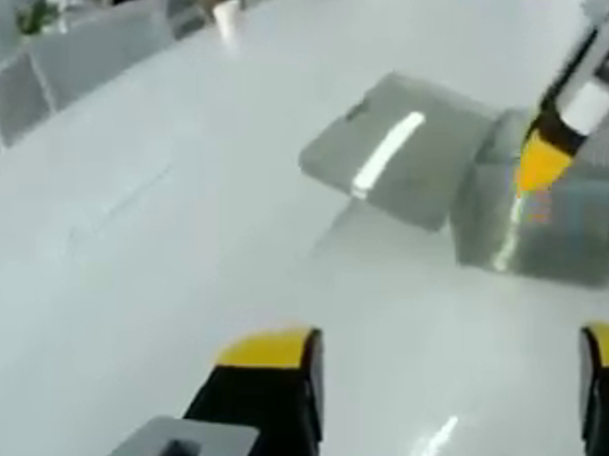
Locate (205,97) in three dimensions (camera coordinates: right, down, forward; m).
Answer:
(-0.180, -0.211, 0.683)

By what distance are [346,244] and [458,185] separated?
0.334 ft

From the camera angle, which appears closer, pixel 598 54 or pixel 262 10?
pixel 598 54

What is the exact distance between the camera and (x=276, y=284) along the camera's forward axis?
32.9 cm

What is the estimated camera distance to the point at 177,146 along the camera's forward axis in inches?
22.11

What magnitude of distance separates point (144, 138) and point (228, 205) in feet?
0.929

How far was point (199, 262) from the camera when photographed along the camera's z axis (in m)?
0.369

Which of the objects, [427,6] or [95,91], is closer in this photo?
[427,6]

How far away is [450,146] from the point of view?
1.066ft

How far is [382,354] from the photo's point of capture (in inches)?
10.14

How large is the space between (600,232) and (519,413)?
0.140 meters

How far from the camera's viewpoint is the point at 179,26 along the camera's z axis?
261.7 centimetres

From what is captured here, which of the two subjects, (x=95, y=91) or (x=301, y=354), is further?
(x=95, y=91)

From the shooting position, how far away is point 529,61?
51.3 centimetres

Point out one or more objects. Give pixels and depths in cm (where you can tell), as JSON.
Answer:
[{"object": "paper cup", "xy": [224, 14], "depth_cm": 95.9}, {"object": "clear plastic box", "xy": [554, 223]}]

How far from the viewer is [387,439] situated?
0.706 feet

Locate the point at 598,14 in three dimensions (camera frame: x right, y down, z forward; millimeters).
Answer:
(151, -112, 159)

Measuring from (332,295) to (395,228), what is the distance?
8.1cm
